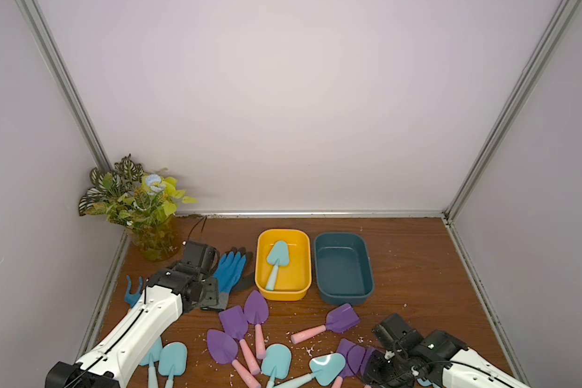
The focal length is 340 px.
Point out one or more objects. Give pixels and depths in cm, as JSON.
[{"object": "teal plastic storage box", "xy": [342, 261], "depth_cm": 108.9}, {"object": "teal shovel", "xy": [276, 361], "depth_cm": 88.4}, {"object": "artificial plant in glass vase", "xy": [143, 201], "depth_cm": 99.6}, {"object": "teal shovel lying sideways", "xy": [324, 368], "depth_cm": 86.8}]
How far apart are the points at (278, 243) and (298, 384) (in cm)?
45.0
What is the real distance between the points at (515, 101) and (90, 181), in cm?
119.2
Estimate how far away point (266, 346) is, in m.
0.896
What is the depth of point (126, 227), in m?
0.995
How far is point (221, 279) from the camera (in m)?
1.052
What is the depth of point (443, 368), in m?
0.541
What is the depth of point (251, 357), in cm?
87.3
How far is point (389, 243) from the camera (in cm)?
114.8
